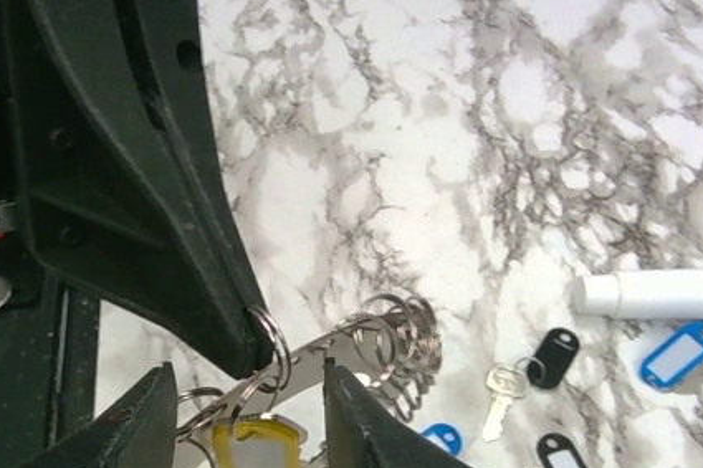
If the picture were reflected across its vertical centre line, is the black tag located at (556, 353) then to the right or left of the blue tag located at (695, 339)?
right
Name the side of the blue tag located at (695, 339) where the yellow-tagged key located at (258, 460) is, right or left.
left
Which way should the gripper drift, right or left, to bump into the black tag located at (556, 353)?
right
